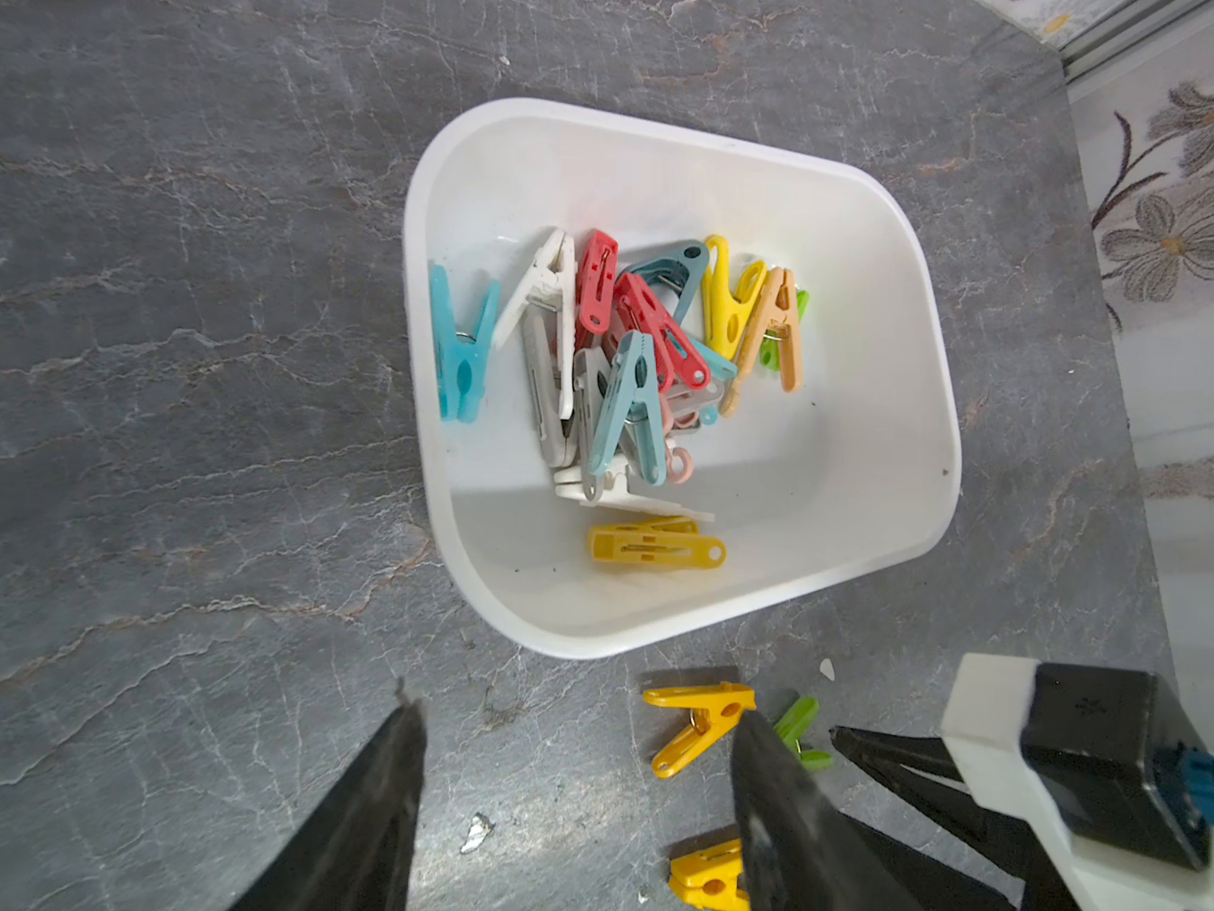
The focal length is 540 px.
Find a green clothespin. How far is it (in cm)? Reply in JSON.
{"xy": [802, 295], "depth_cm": 29.4}
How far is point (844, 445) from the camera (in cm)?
28.6
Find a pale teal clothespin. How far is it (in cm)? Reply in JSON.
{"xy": [461, 351], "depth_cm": 20.1}
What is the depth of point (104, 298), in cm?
16.7
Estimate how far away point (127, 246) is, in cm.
17.2
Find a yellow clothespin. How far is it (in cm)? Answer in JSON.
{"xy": [717, 703], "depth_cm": 23.2}
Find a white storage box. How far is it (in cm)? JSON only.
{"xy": [823, 481], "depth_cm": 28.5}
